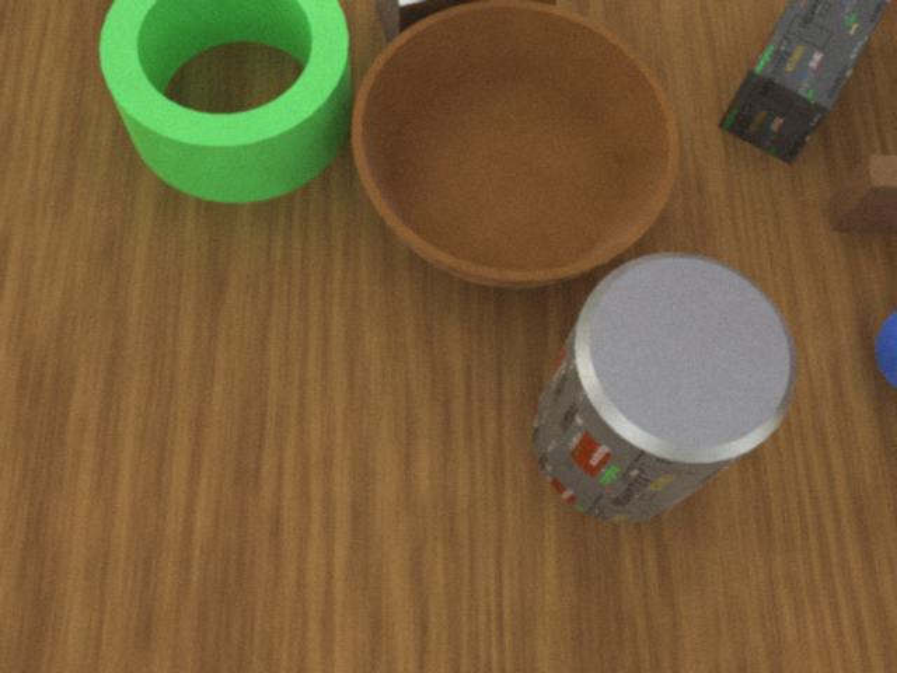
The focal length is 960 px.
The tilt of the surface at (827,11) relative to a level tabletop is 0 deg.
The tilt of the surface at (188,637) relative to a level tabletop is 0 deg.
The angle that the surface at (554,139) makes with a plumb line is 90 deg.
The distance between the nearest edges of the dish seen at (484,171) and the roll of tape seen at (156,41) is 8 millimeters.
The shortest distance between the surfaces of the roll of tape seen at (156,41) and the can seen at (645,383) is 148 millimeters.
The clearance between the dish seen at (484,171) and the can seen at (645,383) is 26 millimeters.
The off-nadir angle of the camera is 22 deg.
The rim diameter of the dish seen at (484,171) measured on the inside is 135 millimeters.
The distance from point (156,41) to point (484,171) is 162 millimeters.
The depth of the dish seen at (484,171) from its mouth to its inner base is 37 millimeters.
